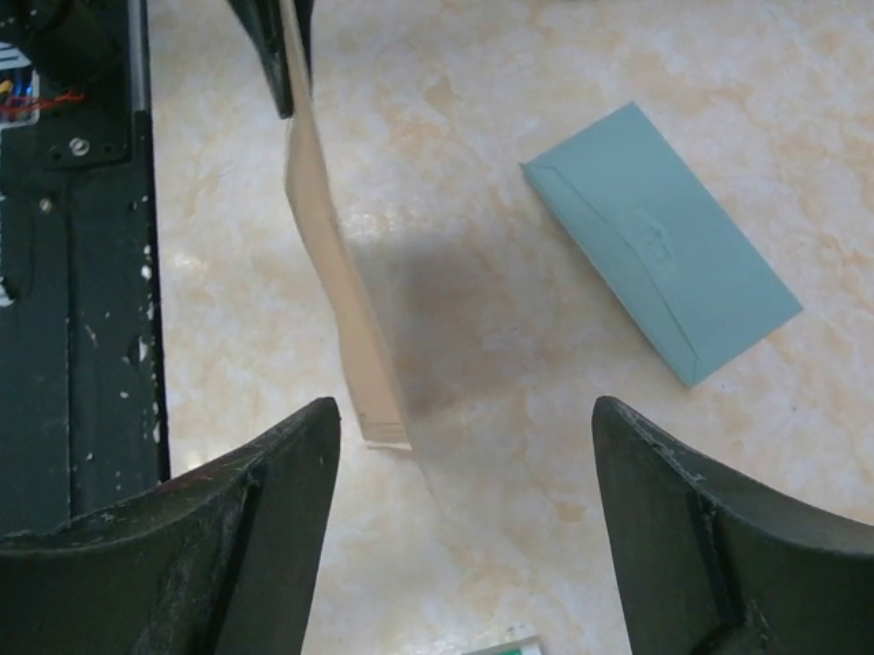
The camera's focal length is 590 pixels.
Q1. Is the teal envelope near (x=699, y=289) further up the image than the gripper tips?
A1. Yes.

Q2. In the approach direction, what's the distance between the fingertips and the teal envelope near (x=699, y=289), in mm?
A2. That'd be 240 millimeters.

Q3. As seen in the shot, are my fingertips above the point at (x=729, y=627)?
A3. Yes.

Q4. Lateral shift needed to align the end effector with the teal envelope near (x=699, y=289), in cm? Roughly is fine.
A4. About 17 centimeters right, I think.

